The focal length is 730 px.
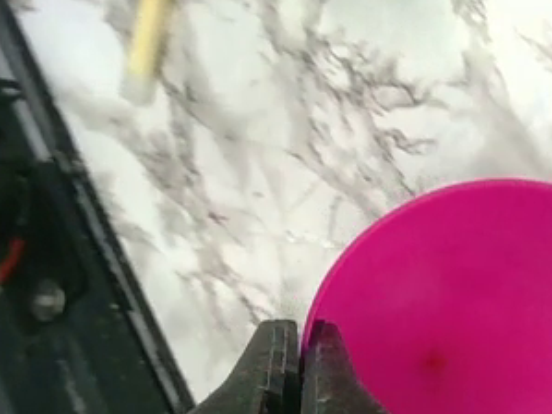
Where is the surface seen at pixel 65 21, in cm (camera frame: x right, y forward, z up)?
(-16.0, 57.3, 14.1)

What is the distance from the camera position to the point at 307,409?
95 mm

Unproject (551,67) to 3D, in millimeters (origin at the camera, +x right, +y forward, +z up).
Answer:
(141, 364, 71)

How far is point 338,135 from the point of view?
0.428 metres

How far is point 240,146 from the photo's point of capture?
46.6 centimetres

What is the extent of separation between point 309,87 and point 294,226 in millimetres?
84

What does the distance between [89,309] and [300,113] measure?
0.678 ft

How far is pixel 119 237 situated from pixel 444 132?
0.794 ft

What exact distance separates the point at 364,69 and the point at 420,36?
37 millimetres

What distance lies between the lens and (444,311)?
0.161m

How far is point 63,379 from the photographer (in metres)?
0.521

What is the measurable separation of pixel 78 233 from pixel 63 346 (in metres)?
0.081

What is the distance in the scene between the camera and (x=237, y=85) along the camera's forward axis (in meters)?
0.474

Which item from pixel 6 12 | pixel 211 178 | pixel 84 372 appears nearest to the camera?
pixel 211 178

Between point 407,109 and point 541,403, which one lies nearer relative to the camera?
point 541,403

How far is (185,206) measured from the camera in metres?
0.485

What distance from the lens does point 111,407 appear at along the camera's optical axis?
49.5cm

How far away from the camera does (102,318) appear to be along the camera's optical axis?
508 millimetres

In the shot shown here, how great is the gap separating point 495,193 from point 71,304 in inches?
16.90

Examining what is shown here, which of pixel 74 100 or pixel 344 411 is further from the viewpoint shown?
pixel 74 100

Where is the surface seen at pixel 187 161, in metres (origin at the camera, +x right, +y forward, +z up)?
(-0.058, 0.488, 0.029)

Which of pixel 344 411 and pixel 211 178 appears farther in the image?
pixel 211 178

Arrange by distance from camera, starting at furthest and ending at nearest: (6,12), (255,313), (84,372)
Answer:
(6,12), (84,372), (255,313)
